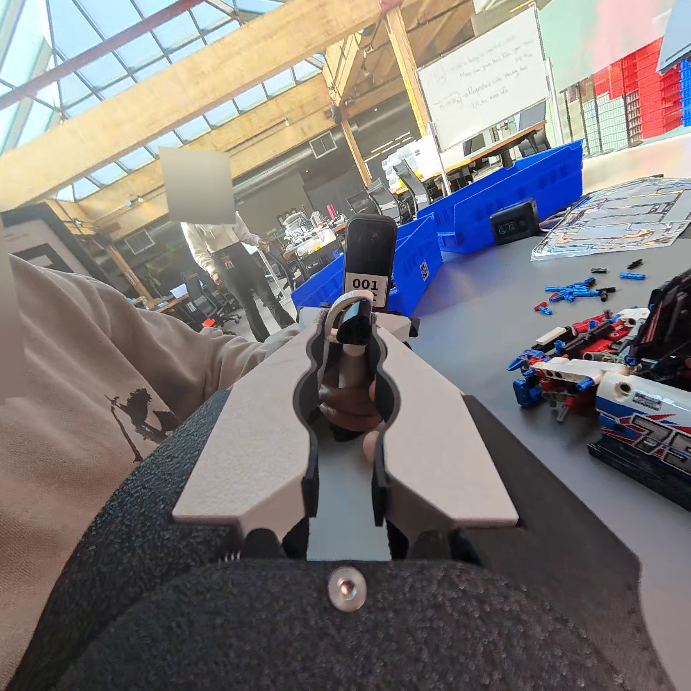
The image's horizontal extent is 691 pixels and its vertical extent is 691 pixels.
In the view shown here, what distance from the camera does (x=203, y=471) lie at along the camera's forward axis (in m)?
0.071

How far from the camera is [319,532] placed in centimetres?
23.8

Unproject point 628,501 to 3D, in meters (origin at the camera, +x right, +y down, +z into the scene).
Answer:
(0.147, 0.081, 0.166)

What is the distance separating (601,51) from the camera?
3.830m

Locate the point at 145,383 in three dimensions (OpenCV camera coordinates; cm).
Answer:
(-20.2, 4.0, 33.7)

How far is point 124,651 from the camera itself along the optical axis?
4.2 centimetres

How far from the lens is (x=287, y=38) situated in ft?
14.658

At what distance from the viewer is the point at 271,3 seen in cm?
512.9

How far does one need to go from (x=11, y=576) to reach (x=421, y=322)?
45.8cm

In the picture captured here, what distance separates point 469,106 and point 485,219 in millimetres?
2718

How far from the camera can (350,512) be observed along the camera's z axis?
0.794 feet

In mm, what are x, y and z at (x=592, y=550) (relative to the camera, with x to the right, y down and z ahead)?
(44, 36, 56)

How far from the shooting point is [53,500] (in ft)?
0.618

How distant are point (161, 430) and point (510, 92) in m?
3.442

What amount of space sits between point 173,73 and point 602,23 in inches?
197.30

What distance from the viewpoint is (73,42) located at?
4.525 meters

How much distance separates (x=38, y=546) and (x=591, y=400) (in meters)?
0.341
